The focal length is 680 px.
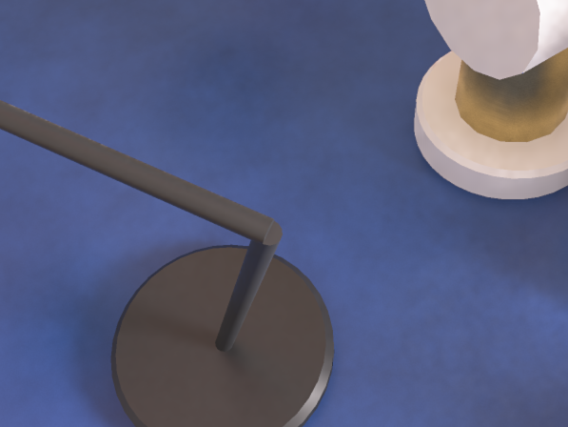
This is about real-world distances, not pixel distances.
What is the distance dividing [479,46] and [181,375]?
27.9 centimetres

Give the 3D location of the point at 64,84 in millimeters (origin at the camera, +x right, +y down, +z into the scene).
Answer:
(-204, -120, 624)

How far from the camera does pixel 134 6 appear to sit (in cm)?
67.1

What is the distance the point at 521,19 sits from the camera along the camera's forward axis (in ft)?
1.22

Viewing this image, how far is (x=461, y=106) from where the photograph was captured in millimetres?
507

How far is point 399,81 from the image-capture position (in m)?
0.58

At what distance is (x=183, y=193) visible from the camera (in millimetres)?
284

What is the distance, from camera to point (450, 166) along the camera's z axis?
0.51 meters

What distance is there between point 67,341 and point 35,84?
26.7 cm

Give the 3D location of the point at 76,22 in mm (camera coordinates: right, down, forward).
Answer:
(-206, -190, 667)

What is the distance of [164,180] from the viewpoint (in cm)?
28.6

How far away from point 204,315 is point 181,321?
0.64 inches

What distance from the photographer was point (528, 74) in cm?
44.1

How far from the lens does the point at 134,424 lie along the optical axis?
0.44 metres

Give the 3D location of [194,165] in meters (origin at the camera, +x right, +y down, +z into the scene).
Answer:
(-0.074, -0.040, 0.560)

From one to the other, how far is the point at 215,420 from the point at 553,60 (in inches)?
12.03
